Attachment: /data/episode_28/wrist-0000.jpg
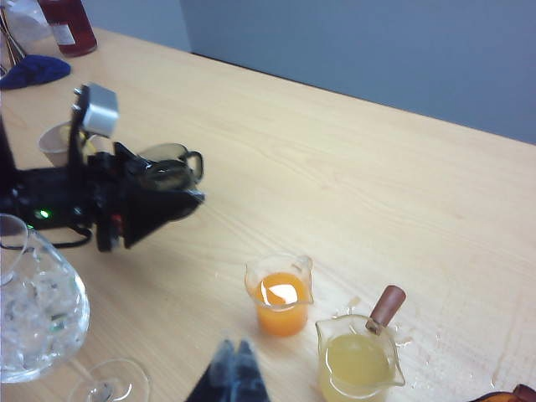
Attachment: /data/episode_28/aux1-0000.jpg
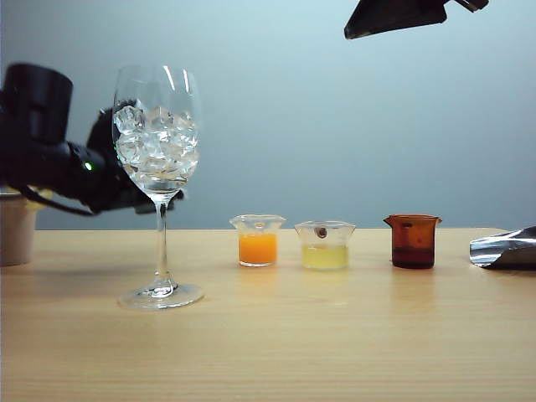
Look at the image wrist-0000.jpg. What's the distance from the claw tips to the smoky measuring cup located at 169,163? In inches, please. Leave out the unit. 12.2
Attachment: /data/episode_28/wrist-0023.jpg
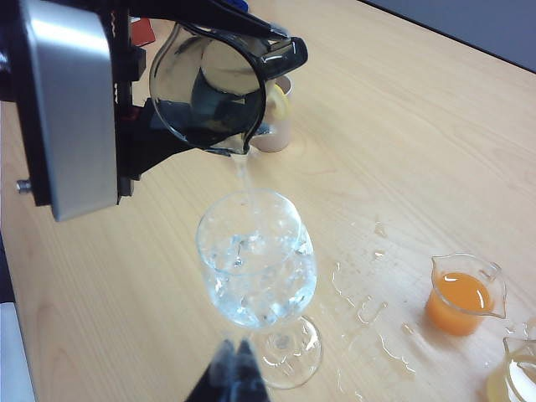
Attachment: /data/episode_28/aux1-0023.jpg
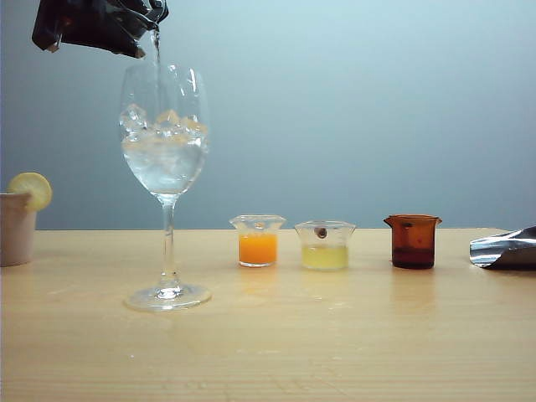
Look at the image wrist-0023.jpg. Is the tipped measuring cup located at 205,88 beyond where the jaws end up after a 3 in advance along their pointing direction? Yes
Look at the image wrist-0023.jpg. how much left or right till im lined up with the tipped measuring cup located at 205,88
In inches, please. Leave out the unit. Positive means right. -1.2
